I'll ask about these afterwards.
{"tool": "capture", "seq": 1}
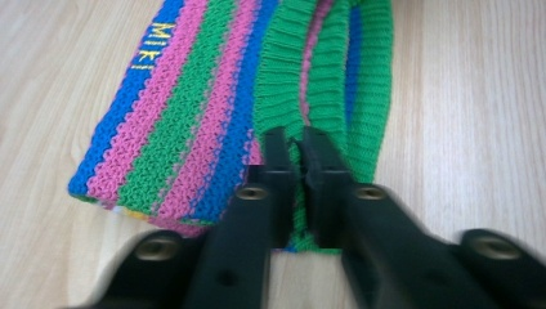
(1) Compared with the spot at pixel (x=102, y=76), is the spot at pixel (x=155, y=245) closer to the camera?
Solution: Yes
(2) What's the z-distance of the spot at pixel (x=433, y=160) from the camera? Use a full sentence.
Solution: The depth of the spot at pixel (x=433, y=160) is 0.126 metres.
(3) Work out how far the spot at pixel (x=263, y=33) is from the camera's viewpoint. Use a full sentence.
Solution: The camera sees the spot at pixel (x=263, y=33) at a depth of 0.145 metres.
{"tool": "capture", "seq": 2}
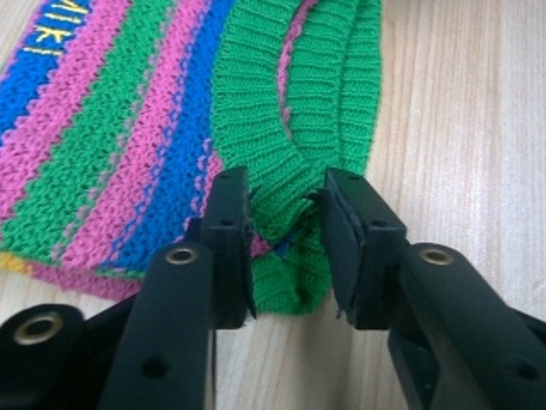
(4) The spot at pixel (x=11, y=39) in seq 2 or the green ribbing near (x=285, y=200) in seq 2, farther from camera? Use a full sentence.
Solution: In terms of distance to the camera, between the spot at pixel (x=11, y=39) in seq 2 and the green ribbing near (x=285, y=200) in seq 2 the larger belongs to the spot at pixel (x=11, y=39) in seq 2.
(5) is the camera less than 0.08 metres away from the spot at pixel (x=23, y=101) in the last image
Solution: No
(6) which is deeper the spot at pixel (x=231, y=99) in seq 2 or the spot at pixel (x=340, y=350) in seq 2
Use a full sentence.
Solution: For the spot at pixel (x=231, y=99) in seq 2 versus the spot at pixel (x=340, y=350) in seq 2, the deeper object is the spot at pixel (x=231, y=99) in seq 2.
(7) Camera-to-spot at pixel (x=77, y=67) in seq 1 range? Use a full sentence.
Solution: The scene depth at the spot at pixel (x=77, y=67) in seq 1 is 0.209 metres.
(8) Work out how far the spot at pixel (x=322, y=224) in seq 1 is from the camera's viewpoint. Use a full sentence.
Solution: Looking through the camera, the spot at pixel (x=322, y=224) in seq 1 is about 0.082 metres away.
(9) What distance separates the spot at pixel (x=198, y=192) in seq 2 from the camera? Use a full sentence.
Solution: Looking through the camera, the spot at pixel (x=198, y=192) in seq 2 is about 0.108 metres away.
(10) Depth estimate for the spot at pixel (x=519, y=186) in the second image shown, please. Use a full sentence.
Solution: The camera sees the spot at pixel (x=519, y=186) in the second image shown at a depth of 0.114 metres.
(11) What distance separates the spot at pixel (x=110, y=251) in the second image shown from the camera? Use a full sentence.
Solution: The spot at pixel (x=110, y=251) in the second image shown lies at roughly 0.101 metres from the camera.
